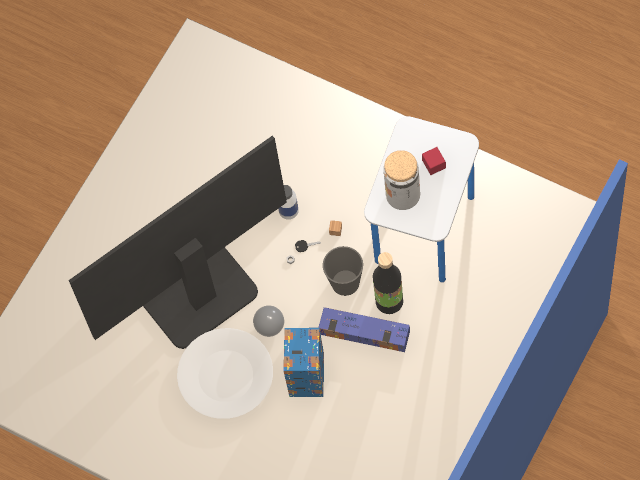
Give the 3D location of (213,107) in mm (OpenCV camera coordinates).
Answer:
(-239, -297, 5110)

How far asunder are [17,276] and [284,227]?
0.959 meters

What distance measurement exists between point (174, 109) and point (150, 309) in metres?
0.488

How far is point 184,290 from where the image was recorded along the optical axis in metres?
4.924

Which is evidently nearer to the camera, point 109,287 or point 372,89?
point 109,287

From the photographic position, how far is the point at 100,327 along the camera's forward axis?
15.467ft

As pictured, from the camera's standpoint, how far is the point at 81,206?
5033 mm

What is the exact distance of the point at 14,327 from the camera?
4.926 m

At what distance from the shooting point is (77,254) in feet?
16.359

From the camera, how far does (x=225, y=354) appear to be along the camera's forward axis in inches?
191.53

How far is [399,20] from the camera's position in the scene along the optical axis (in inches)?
231.24

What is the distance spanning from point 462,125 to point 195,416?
1.295 meters

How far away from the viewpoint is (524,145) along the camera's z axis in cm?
570.7

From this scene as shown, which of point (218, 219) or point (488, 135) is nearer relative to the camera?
point (218, 219)

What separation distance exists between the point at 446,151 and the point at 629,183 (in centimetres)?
103.8

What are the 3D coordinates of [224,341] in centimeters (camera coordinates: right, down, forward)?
(-20.4, 21.7, 486.9)

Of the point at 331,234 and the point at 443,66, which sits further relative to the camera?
the point at 443,66
